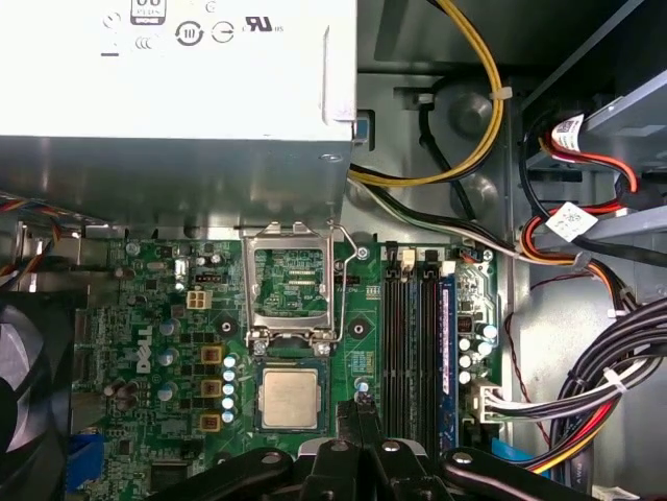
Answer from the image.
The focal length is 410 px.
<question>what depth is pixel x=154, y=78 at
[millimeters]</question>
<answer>~100 mm.</answer>
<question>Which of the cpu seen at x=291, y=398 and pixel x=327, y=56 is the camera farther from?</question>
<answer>The cpu seen at x=291, y=398.</answer>
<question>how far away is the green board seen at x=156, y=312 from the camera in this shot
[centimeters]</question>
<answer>~23.6 cm.</answer>
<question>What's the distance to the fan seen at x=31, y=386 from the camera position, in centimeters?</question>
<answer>~17.4 cm.</answer>
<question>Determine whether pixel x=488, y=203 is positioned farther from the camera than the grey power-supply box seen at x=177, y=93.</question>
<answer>Yes.</answer>
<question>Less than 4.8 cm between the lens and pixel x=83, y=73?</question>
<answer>No.</answer>
